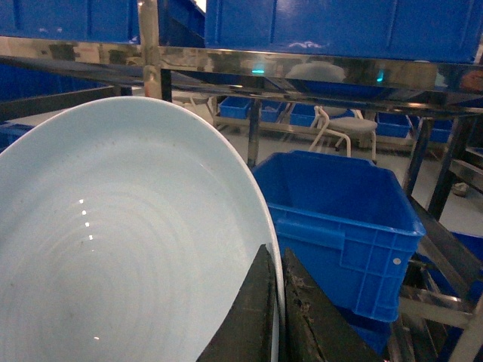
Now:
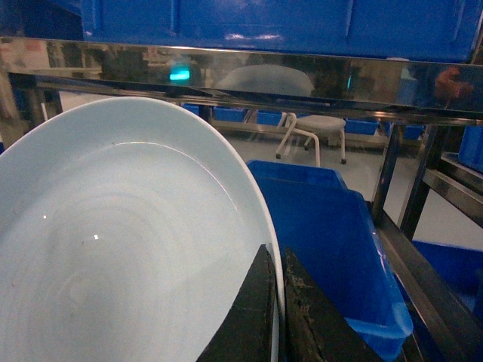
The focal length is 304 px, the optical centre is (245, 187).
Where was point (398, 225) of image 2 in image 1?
[426, 208]
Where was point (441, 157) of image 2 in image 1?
[466, 150]
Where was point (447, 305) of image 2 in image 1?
[463, 261]
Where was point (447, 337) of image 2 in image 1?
[461, 282]
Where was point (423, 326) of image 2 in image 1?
[442, 278]
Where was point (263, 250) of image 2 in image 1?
on the gripper
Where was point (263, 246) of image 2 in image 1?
on the gripper
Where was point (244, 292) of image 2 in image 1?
on the gripper
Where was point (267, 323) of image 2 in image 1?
on the gripper
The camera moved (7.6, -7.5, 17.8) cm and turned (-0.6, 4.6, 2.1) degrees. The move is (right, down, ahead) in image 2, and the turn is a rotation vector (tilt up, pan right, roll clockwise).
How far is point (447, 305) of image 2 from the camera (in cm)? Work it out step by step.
In image 1: (463, 261)
Lens distortion: small
With the camera's turn undone = (463, 261) rotated by (0.6, -4.6, -2.1) degrees = (430, 247)
Shift in y = 247 - 305 = -58 px
Pixels from centre = 247 - 187 = 60 px
Depth = (focal length × move down - pixels from centre × move ahead) / shift = (304 × (-7.5) - 60 × 17.8) / (-58) = (-2280 - 1068) / (-58) = -3348 / (-58) = 57.7 cm
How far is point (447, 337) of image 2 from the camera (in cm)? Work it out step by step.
In image 1: (461, 282)
Lens distortion: small
With the camera's turn undone = (461, 282) rotated by (0.6, -4.6, -2.1) degrees = (429, 267)
Shift in y = 267 - 337 = -70 px
Pixels from centre = 267 - 187 = 80 px
Depth = (focal length × move down - pixels from centre × move ahead) / shift = (304 × (-7.5) - 80 × 17.8) / (-70) = (-2280 - 1424) / (-70) = -3704 / (-70) = 52.9 cm
